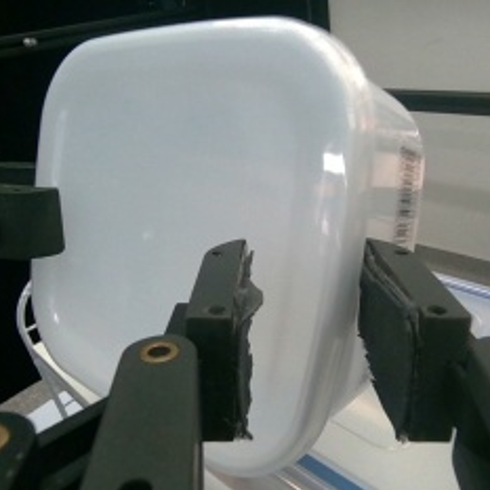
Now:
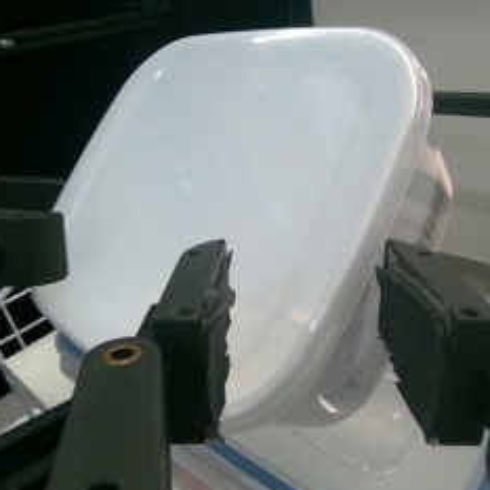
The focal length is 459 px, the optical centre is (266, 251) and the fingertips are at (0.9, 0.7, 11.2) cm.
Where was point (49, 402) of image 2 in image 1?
[80, 389]
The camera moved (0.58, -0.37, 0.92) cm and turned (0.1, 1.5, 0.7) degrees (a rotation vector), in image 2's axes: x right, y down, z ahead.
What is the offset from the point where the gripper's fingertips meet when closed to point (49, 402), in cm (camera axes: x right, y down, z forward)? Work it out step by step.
Match in image 1: (80, 389)
Lens distortion: small, but the shift is too small to rely on once the turn is undone
Depth ≈ 27.2 cm
Right of the camera = (x - centre x) × depth / focal length = (49 - 266) × 27.2 / 459 = -12.9 cm
Down from the camera = (y - centre y) × depth / focal length = (402 - 251) × 27.2 / 459 = 8.9 cm
Offset = (right, down, depth) - fingertips = (-12.9, 8.9, 27.2) - (0.9, 0.7, 11.2) = (-13.8, 8.2, 16.0) cm
Between the fingers? no
